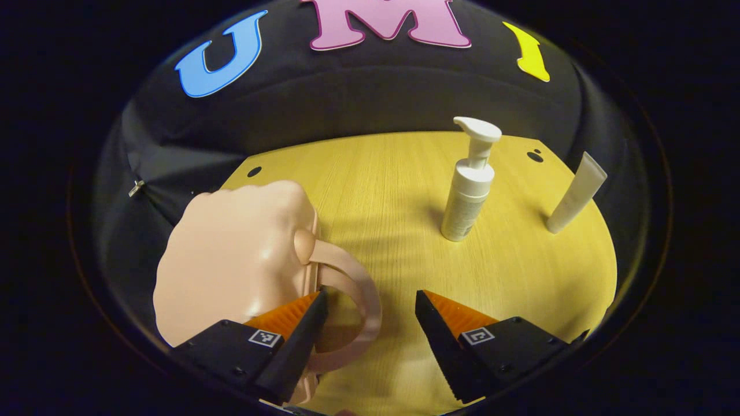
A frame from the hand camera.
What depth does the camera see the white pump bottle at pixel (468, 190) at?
18 centimeters

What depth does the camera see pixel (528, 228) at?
24 centimeters

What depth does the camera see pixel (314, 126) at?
47 centimeters

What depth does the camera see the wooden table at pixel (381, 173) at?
38 centimeters

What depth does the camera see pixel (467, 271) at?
22 centimeters

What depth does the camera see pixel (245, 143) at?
50 centimeters

